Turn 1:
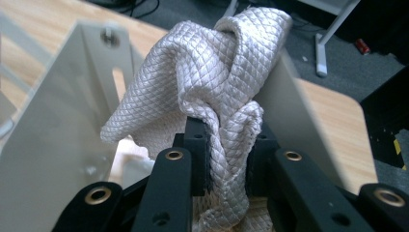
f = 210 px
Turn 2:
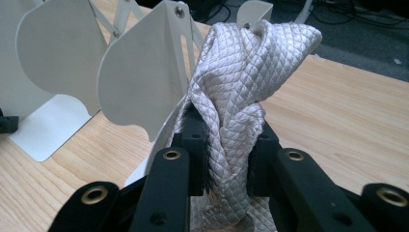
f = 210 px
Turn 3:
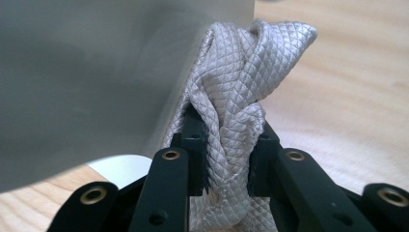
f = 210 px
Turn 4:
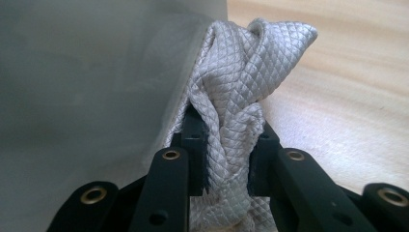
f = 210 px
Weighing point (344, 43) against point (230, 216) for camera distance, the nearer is point (230, 216).
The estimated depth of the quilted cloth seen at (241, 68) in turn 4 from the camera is 0.08 m.
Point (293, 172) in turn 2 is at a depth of 0.06 m.
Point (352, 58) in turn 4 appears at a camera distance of 0.14 m.
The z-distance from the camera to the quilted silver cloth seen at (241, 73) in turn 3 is 0.08 m.
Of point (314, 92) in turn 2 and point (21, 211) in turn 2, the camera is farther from point (314, 92) in turn 2.
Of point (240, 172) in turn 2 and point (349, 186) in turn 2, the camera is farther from point (349, 186) in turn 2.
